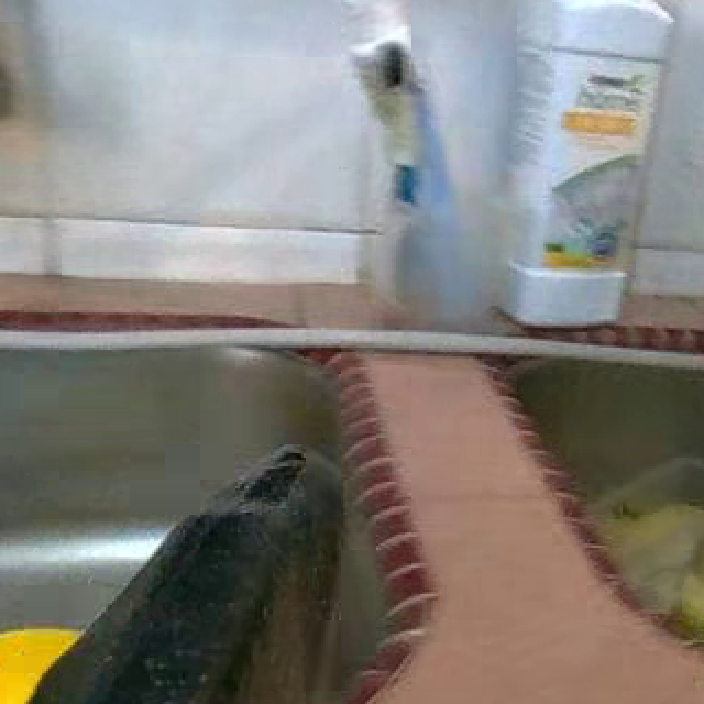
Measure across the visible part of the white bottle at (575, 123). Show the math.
True size ≈ 7.9 cm
Edge pixels: (518, 114), (648, 136)
Apparent size = √((648 − 518)² + (136 − 114)²) = 132 px
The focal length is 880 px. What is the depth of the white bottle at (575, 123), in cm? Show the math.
Depth = focal length × true size ÷ apparent size = 880 × 7.9 ÷ 132 = 52.7 cm
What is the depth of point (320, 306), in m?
0.554
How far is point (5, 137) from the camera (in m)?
0.514
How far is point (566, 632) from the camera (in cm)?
30.0
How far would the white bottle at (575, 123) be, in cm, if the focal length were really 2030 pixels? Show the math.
Depth = focal length × true size ÷ apparent size = 2030 × 7.9 ÷ 132 = 121.5 cm
